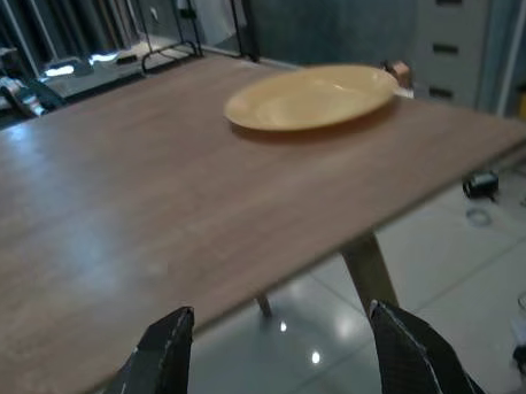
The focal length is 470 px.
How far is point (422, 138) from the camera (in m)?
0.468
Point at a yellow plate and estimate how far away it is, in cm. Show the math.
Location: (324, 86)
Edges: (224, 112), (396, 83)
Span in the image = sqrt((396 - 224)**2 + (112 - 83)**2) = 174 px
True span ~ 21.0 cm
Distance from the camera = focal length * true span / span in the image = 470 * 21.0 / 174 = 56.7 cm
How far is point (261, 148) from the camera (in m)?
0.514
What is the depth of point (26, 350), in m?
0.330
